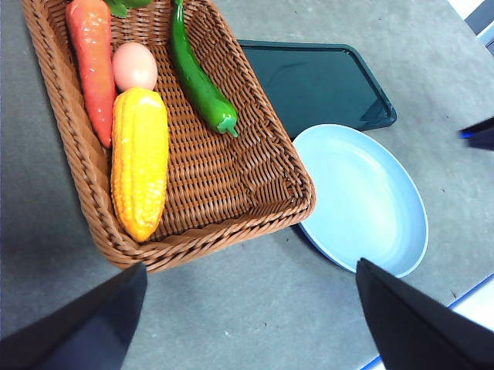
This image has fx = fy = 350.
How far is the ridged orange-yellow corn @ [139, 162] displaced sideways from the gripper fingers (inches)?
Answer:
3.6 left
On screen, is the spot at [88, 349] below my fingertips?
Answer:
yes
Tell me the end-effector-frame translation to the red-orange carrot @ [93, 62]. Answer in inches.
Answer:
5.6 left, 2.5 up, 8.9 forward
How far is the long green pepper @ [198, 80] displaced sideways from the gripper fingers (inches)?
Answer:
2.3 left
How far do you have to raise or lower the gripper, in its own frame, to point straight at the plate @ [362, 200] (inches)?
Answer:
4.0 down
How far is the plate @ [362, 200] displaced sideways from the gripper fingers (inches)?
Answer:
5.4 right
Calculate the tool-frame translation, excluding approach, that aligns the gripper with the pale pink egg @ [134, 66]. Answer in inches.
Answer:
4.4 left, 2.4 up
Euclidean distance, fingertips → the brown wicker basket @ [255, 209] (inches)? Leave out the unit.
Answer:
9.0
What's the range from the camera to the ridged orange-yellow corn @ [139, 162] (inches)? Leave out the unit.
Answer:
10.9
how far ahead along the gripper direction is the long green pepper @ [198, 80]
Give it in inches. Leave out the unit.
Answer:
11.2
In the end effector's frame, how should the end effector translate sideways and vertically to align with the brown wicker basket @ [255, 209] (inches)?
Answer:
0.1 right, 2.9 down
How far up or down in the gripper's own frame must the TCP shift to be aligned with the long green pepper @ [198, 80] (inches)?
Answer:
1.8 up
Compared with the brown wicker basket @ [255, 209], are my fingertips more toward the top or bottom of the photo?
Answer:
bottom
